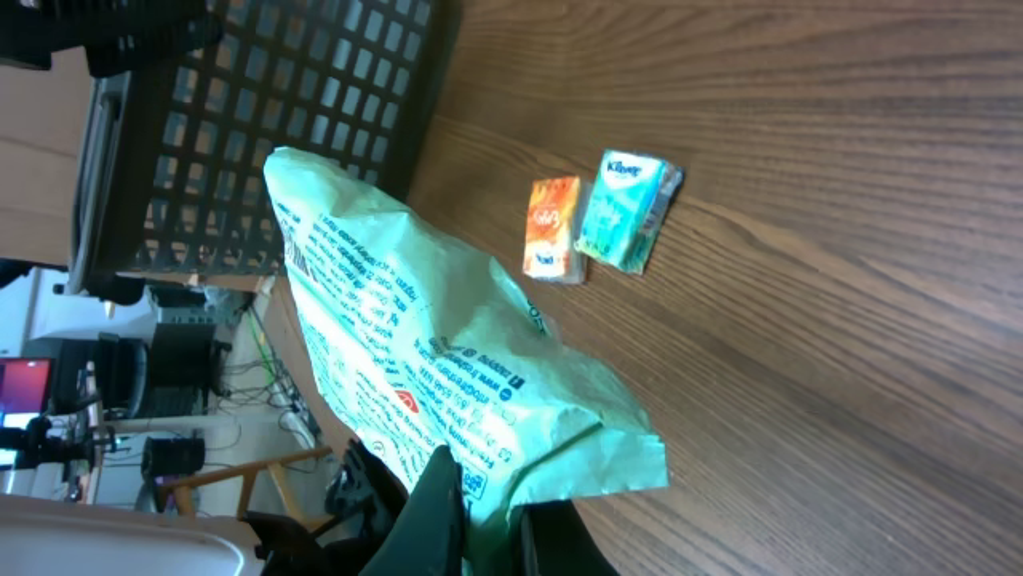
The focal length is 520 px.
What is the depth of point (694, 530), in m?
0.306
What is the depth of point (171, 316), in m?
3.532
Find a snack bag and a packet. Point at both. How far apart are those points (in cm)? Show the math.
Snack bag: pixel (552, 263), depth: about 37.4 cm
Packet: pixel (445, 368), depth: about 9.1 cm
Difference in the image plane: about 5.3 cm
Depth difference = 37.4 - 9.1 = 28.3 cm
Straight-line distance = sqrt(difference in the image plane^2 + depth difference^2) = sqrt(5.3^2 + 28.3^2) = 28.8 cm
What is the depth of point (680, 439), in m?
0.320
